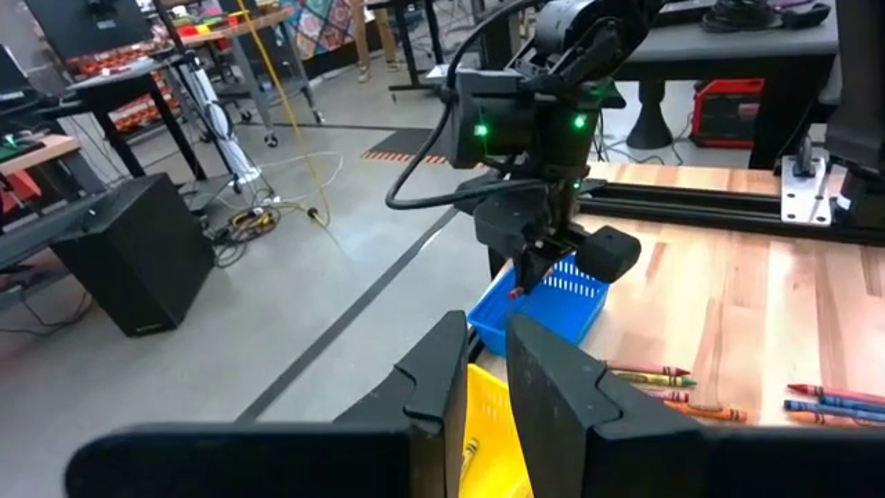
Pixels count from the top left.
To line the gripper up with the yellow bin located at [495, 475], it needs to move 33 millimetres to the right.
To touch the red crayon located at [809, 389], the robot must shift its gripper 317 millimetres to the right, 197 millimetres down and 239 millimetres forward.
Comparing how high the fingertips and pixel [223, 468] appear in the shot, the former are higher.
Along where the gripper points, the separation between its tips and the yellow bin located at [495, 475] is 209 millimetres.
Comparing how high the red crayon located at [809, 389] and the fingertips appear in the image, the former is lower.
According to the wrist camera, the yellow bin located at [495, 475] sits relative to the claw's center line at 265 millimetres down.
